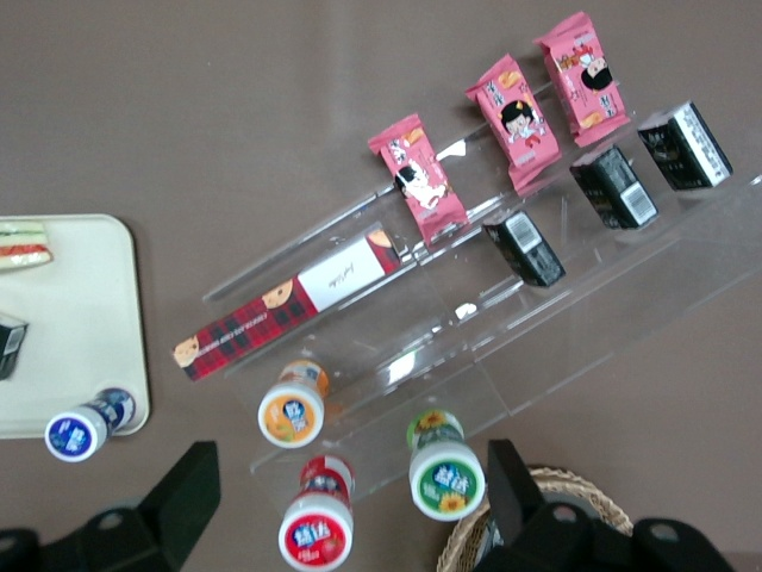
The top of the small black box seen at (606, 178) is 145 millimetres above the table.
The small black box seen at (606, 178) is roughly 45 millimetres across.
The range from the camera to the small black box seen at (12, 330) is 523 millimetres.
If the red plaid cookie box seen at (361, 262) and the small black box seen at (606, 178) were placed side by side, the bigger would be the red plaid cookie box.
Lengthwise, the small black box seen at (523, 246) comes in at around 76 millimetres.
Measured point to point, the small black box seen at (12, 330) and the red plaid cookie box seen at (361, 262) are 424 millimetres apart.
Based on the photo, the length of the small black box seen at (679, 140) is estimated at 76 millimetres.
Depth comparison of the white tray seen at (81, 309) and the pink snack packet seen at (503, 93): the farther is the white tray.
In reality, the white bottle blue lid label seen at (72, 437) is 43 millimetres wide.
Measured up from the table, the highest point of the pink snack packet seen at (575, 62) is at 68 millimetres.
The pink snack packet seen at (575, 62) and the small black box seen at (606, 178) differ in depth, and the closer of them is the small black box.
